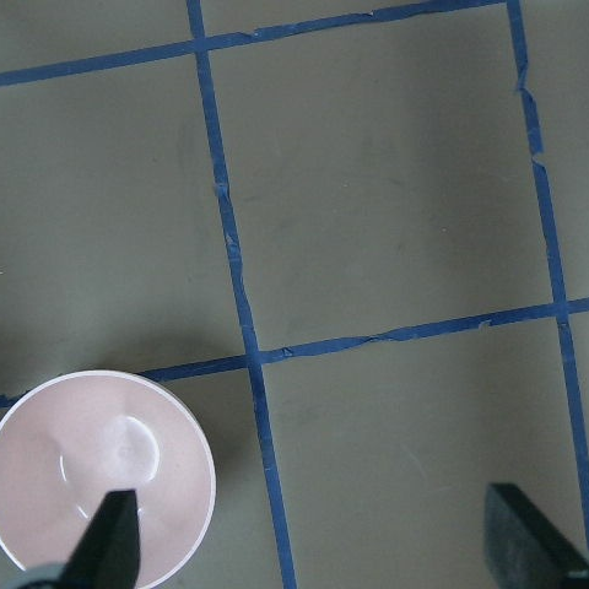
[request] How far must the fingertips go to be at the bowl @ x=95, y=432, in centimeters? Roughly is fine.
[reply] approximately 30 centimeters
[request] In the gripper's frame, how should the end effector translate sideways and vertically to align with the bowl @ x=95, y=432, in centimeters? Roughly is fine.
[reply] left by 14 centimeters / down by 7 centimeters
